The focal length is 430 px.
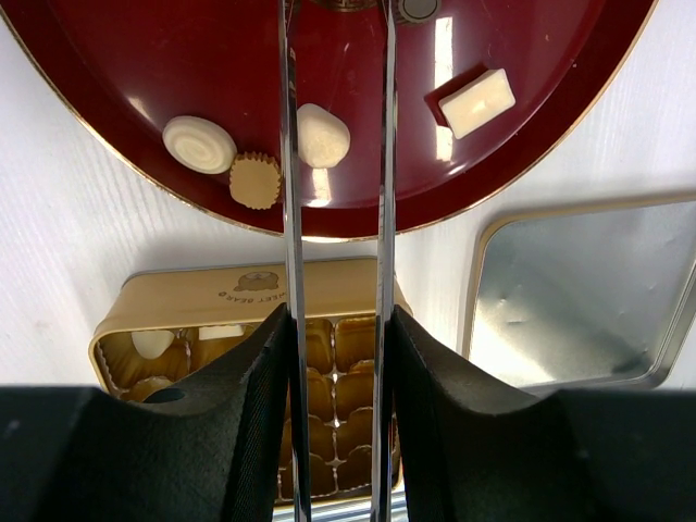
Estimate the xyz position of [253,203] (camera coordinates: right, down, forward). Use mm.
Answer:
(-52, -32, 233)

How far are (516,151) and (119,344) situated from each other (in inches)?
10.09

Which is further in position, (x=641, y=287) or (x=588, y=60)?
(x=641, y=287)

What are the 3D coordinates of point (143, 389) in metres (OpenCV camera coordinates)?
(-0.125, 0.077, 0.257)

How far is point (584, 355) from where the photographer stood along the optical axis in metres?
0.359

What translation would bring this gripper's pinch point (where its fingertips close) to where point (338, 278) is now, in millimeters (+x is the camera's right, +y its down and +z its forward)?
(-3, -9, 114)

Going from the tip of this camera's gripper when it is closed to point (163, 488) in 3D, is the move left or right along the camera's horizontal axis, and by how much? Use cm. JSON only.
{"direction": "left", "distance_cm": 1.7}

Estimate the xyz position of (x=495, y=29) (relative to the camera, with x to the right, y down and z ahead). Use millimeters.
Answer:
(77, -123, 223)

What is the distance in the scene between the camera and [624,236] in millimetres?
302

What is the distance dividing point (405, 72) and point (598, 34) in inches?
4.08

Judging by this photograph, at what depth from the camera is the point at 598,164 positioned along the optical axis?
0.273 metres

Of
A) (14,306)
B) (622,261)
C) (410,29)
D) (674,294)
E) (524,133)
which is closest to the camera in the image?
(410,29)

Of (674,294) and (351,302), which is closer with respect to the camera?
(351,302)

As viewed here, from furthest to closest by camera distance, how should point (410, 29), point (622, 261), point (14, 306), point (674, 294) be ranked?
point (674, 294) > point (622, 261) > point (14, 306) > point (410, 29)

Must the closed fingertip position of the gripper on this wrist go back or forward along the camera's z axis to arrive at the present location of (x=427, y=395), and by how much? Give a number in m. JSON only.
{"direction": "back", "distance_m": 0.070}

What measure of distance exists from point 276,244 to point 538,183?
0.568 feet

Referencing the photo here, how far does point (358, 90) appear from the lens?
9.04 inches

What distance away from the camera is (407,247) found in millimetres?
286

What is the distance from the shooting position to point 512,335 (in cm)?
33.7

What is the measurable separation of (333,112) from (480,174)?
9.3 cm

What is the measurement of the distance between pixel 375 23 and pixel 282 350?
181 mm

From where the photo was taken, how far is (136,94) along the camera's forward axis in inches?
8.50

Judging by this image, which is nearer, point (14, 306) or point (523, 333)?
point (14, 306)

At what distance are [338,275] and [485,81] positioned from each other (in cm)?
13.6

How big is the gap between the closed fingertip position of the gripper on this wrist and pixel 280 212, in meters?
0.114

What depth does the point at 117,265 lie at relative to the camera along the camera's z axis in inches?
10.43

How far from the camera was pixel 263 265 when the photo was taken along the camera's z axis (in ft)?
0.906
